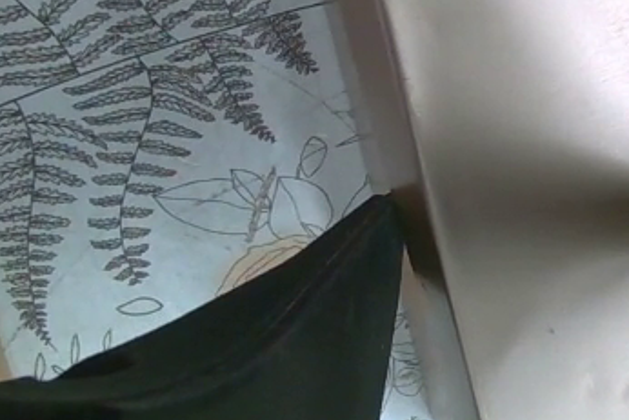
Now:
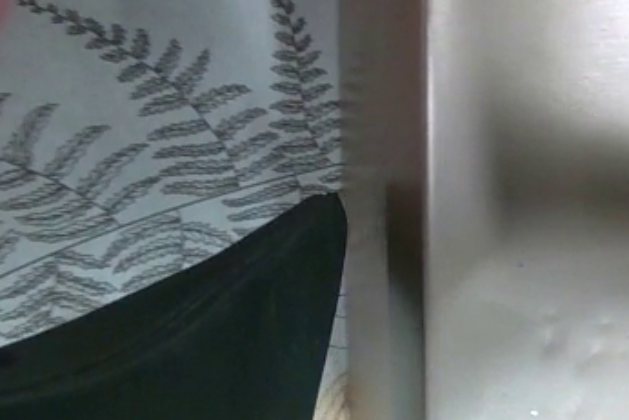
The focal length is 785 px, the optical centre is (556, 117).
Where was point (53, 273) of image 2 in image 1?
out of view
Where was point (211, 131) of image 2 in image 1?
[33, 17]
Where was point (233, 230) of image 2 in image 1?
[83, 118]
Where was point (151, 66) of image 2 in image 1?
out of view
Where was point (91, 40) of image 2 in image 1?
out of view
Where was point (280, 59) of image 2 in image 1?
out of view
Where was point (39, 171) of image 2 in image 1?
out of view
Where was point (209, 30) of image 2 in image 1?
out of view
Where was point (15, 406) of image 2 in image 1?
on the gripper
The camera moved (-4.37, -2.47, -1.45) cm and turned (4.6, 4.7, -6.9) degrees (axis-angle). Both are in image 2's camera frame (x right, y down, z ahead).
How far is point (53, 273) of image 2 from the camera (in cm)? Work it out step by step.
In image 1: out of view, so can't triangulate
Depth ≈ 15.8 cm
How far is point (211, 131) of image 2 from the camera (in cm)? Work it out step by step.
In image 1: (33, 17)
Lens distortion: too large to triangulate
Depth ≈ 16.5 cm
